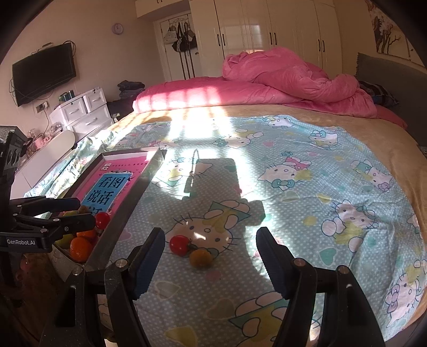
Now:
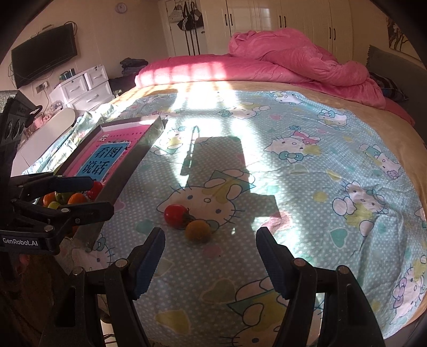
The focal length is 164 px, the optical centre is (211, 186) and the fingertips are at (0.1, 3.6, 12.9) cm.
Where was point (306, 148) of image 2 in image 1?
[297, 174]
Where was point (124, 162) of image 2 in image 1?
[129, 194]
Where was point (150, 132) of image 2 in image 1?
[151, 164]
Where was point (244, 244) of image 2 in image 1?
[241, 268]
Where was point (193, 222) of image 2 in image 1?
[196, 250]
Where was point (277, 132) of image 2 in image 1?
[270, 159]
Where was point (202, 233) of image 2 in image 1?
[204, 259]
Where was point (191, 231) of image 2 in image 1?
[194, 258]
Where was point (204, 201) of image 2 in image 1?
[204, 231]
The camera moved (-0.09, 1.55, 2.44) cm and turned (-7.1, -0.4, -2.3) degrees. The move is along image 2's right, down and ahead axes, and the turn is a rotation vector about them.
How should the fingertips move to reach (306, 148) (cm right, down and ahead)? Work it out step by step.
Same point in image 1: (297, 174)
Lens distortion: too large to triangulate
Depth by eye ≈ 24.4 cm
Right of the camera ≈ 16.3 cm
Down from the camera ≈ -6.6 cm
Offset = (right, down, depth) − fingertips = (16.3, -6.6, 24.4) − (0.1, 3.6, 12.9) = (16.2, -10.2, 11.5) cm
Is that point where the fingertips would close? no
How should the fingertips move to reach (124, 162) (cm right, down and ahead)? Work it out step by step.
Same point in image 1: (129, 194)
Lens distortion: too large to triangulate
Depth by eye ≈ 23.6 cm
Right of the camera ≈ -14.0 cm
Down from the camera ≈ -3.9 cm
Offset = (right, down, depth) − fingertips = (-14.0, -3.9, 23.6) − (0.1, 3.6, 12.9) = (-14.1, -7.5, 10.7) cm
Is that point where the fingertips would close? no
